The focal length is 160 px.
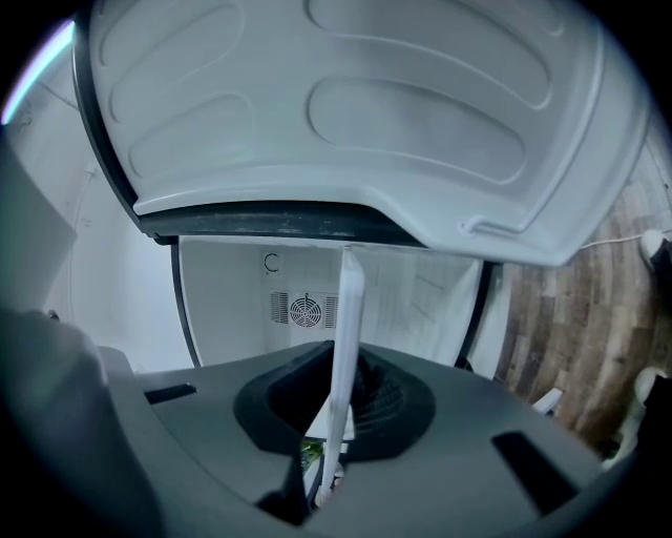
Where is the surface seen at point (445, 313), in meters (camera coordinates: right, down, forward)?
(0.172, 0.073, 0.215)

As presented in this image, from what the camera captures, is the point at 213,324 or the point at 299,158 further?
the point at 213,324

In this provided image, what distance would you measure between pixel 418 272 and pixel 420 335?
5.12 inches

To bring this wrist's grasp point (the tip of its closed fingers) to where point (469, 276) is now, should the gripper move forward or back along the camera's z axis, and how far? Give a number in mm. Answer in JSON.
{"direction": "forward", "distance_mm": 66}

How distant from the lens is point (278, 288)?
398 mm

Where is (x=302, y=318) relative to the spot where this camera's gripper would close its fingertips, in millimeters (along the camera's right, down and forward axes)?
(-81, 86, 302)

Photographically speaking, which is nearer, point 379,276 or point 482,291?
point 482,291

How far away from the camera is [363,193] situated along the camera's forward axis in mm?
77

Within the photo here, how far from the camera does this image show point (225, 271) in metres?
0.27

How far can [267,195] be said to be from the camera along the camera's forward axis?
0.08 meters

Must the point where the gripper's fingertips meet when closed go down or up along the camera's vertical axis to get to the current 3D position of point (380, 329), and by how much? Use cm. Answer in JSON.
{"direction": "down", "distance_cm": 11.3}

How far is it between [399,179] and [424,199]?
0.061 feet

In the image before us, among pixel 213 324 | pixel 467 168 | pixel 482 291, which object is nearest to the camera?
pixel 467 168

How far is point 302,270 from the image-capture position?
1.277ft

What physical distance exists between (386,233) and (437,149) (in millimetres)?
63

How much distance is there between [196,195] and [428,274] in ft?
1.11

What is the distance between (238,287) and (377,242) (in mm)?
317

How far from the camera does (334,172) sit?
79 mm

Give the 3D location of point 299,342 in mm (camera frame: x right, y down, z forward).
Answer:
(-102, 213, 420)

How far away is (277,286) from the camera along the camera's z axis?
397 millimetres

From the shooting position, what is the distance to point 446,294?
219 millimetres

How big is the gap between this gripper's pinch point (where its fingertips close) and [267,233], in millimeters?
94

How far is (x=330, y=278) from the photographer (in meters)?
0.39

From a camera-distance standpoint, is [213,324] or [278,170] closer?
[278,170]

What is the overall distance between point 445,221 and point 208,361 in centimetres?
38.1

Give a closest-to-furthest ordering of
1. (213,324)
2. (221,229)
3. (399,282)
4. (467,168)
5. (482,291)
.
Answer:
(467,168)
(221,229)
(482,291)
(213,324)
(399,282)

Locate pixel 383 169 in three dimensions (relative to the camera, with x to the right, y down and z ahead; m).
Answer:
(0.027, -0.054, 0.078)
